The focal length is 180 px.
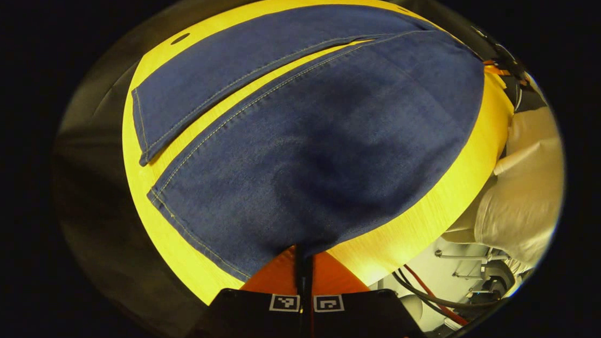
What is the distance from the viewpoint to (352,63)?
145 mm

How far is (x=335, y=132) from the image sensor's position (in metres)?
0.136

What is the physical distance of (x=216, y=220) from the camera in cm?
13.1

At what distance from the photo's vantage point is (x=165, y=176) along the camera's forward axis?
0.461 feet

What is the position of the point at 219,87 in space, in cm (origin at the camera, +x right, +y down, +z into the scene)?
(-9.0, -10.4, 15.6)

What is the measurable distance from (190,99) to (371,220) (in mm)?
238

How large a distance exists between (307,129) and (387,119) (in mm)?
72

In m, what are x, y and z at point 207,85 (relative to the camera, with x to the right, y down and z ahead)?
(-0.110, -0.113, 0.159)

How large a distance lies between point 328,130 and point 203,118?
5.15 inches

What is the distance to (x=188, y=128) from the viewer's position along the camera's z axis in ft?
0.517

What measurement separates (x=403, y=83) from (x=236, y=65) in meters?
0.189

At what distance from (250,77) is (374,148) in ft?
0.488

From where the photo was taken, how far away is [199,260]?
13.2 cm

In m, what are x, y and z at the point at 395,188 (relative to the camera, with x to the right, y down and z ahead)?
(0.078, 0.017, 0.126)

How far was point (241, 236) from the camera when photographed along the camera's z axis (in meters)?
0.127

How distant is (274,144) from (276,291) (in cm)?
11.9

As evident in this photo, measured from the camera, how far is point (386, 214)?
0.399 feet

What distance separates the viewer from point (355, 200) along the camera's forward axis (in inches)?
5.00
